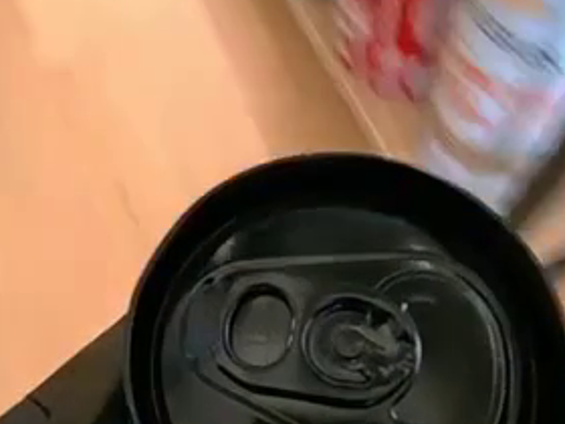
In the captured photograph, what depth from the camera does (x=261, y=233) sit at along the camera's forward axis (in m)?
0.090

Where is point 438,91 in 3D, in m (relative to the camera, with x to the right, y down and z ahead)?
(0.053, -0.040, 0.225)

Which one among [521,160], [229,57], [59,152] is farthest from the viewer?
[229,57]

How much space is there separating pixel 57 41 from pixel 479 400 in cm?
34.3

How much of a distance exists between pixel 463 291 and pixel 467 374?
0.011 m

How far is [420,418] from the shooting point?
3.12 inches

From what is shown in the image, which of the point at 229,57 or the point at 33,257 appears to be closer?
the point at 33,257

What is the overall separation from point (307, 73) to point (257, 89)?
0.092ft

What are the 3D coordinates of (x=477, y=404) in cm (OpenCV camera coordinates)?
(2.4, 2.4, 8.0)

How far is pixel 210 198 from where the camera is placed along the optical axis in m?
0.087

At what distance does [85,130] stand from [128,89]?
0.032 metres

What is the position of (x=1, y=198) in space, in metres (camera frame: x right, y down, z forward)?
(-0.141, -0.006, 0.325)

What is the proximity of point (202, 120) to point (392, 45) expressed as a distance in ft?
0.402

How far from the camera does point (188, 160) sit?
33.1cm

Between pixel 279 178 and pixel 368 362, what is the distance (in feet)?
0.089

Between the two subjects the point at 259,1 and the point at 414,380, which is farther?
the point at 259,1

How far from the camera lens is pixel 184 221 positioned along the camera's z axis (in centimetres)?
8.5

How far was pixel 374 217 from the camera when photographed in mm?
91

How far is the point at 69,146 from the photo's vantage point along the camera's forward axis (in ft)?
1.104

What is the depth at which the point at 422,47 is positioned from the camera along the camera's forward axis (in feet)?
0.809

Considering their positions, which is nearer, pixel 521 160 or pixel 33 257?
pixel 521 160

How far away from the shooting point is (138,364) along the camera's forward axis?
8.2 cm

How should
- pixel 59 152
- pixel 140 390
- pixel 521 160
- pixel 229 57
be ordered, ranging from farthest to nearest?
pixel 229 57
pixel 59 152
pixel 521 160
pixel 140 390
